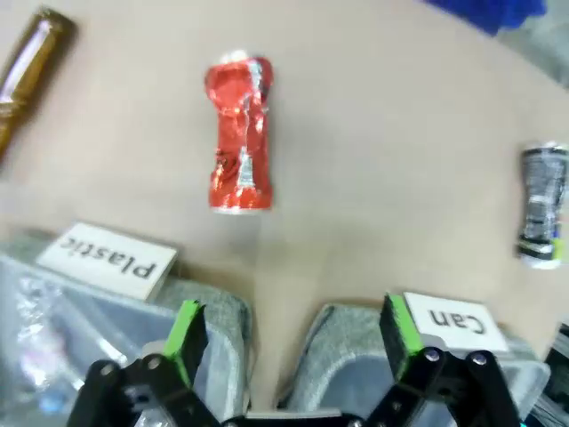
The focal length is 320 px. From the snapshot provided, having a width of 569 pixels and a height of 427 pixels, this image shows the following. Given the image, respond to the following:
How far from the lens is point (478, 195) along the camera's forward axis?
0.295 meters

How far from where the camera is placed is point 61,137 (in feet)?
0.886

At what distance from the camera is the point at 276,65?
10.63 inches

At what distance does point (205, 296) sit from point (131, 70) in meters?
0.223

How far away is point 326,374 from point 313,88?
0.239m

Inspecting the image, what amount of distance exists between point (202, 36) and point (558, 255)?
1.383 feet

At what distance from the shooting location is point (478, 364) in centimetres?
8.2

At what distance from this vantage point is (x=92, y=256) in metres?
0.241

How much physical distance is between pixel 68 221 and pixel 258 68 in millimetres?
240

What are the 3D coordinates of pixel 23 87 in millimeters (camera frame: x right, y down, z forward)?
(-261, -133, 227)

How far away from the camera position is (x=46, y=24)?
0.210 m

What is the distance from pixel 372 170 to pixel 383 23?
0.489 feet

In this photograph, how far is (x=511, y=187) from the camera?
11.62 inches

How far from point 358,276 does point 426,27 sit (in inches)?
10.37

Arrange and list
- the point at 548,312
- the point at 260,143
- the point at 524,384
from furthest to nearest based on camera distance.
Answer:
the point at 548,312, the point at 524,384, the point at 260,143

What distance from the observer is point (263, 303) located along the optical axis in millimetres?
302

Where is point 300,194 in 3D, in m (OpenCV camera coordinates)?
(0.015, -0.023, 0.288)

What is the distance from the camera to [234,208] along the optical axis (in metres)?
0.240

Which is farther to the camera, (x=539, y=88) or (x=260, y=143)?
(x=539, y=88)

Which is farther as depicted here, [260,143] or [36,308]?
[36,308]

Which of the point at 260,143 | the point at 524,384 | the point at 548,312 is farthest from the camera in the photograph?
the point at 548,312

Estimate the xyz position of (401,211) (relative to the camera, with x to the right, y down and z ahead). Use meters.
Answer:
(0.111, -0.008, 0.294)
